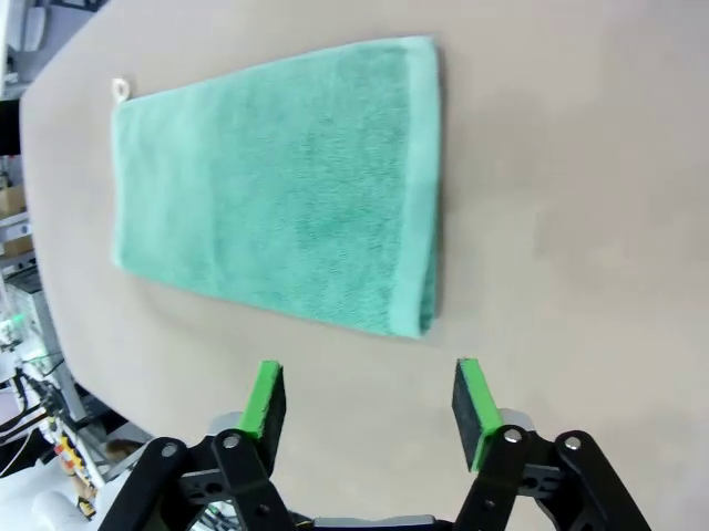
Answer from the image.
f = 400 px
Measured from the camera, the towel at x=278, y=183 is 26.9 centimeters away.
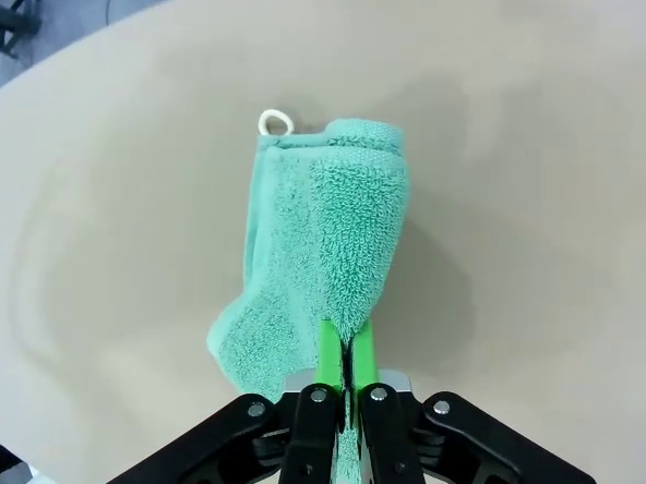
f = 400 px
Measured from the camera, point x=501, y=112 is 24.0 centimeters away.
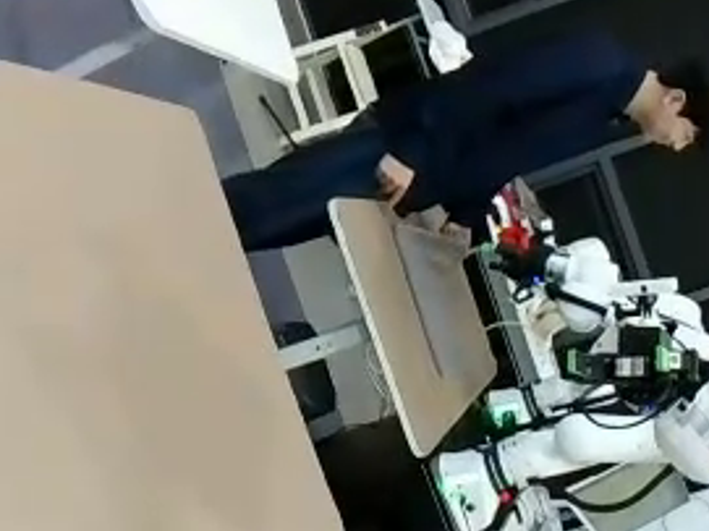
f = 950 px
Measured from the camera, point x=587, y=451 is 202.4 centimeters away.
